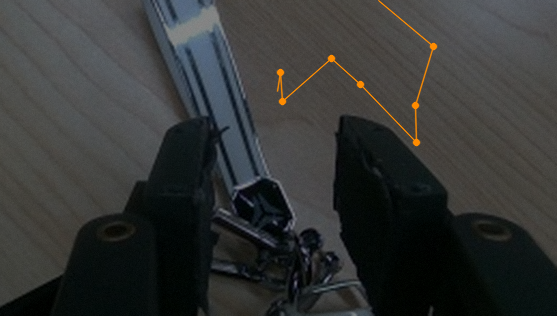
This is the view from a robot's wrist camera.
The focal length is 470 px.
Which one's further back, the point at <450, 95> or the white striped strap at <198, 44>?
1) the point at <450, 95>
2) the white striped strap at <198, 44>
1
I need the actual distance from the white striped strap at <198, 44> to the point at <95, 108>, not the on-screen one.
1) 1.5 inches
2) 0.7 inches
1
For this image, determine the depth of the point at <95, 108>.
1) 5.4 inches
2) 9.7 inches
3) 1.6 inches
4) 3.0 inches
1
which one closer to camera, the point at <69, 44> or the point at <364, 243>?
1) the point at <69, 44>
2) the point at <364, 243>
2
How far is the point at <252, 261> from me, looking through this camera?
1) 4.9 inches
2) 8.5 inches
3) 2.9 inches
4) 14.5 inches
1
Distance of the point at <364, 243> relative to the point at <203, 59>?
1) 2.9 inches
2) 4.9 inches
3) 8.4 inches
1
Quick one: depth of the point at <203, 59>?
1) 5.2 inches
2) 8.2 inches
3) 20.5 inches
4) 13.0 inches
1
